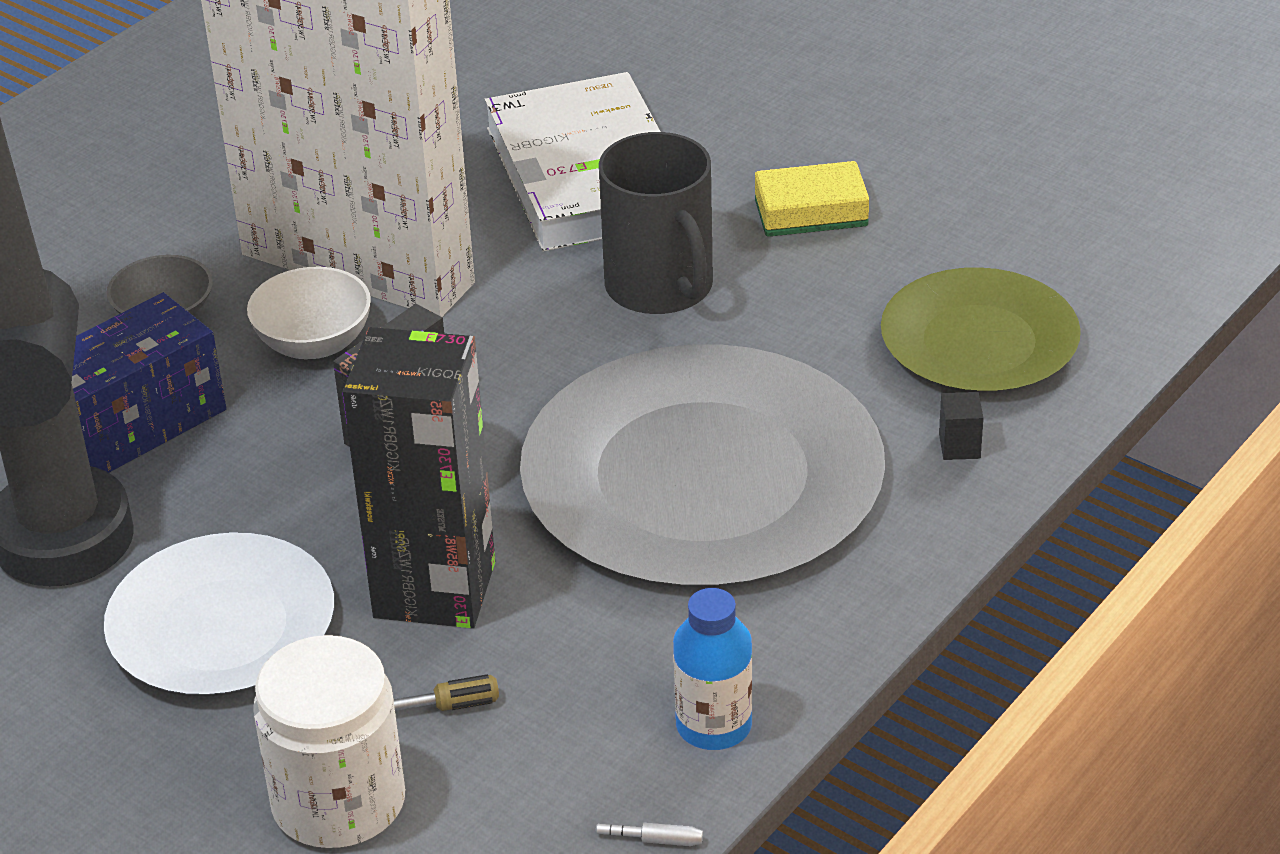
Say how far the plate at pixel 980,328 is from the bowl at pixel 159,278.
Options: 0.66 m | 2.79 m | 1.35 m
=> 0.66 m
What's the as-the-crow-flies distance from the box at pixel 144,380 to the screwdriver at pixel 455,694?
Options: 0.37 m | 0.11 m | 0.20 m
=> 0.37 m
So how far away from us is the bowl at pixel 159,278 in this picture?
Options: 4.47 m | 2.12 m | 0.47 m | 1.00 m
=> 2.12 m
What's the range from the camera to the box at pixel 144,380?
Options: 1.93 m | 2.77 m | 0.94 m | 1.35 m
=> 1.93 m
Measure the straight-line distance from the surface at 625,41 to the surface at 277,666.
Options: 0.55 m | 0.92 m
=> 0.92 m
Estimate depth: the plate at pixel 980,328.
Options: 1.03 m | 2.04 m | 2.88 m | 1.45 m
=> 2.04 m
